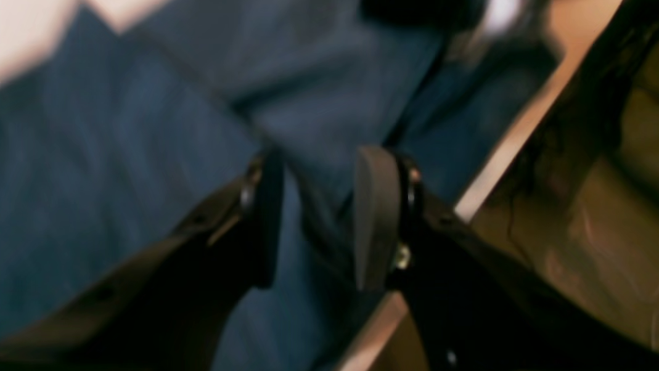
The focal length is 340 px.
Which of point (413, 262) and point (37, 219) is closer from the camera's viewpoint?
point (413, 262)

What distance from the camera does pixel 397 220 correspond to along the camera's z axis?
0.090 m

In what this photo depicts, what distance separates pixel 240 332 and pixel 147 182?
0.098 m

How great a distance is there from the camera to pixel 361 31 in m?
0.236

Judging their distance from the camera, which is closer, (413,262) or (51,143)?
(413,262)

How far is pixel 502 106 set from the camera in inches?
9.63

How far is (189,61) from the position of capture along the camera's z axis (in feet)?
0.696

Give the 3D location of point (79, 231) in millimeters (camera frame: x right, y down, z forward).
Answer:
(-134, 25, 175)

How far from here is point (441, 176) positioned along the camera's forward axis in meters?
0.221

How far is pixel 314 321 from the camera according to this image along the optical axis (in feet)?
0.580

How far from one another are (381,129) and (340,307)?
0.114 meters

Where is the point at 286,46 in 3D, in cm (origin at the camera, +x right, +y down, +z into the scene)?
(-2.9, -9.4, 22.6)

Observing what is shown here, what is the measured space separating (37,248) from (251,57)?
0.162 meters

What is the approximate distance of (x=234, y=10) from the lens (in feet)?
0.754

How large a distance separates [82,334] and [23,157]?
0.188 metres

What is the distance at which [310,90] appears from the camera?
8.68 inches

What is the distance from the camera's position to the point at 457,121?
0.236 metres

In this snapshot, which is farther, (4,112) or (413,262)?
(4,112)

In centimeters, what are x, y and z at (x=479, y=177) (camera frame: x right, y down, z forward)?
(10.1, -0.5, 22.7)

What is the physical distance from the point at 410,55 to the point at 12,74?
9.65 inches

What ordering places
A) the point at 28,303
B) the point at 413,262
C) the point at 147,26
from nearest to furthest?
the point at 413,262, the point at 28,303, the point at 147,26

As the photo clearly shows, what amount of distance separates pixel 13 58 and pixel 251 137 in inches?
5.68

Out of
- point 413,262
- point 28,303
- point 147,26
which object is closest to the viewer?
point 413,262
